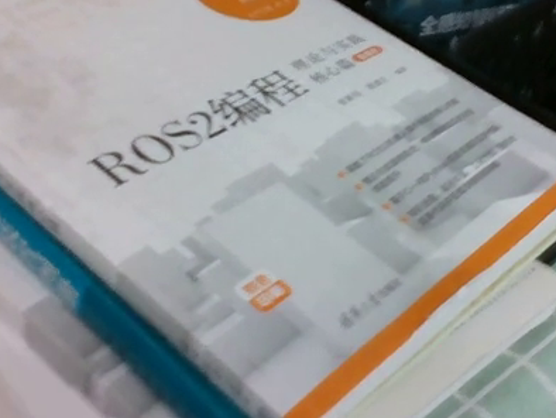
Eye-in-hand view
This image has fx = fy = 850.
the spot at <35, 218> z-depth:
11.6in
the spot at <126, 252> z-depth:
10.8in
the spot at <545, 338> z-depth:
14.5in
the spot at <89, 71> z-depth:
13.5in
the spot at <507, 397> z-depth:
13.5in
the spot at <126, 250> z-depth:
10.8in
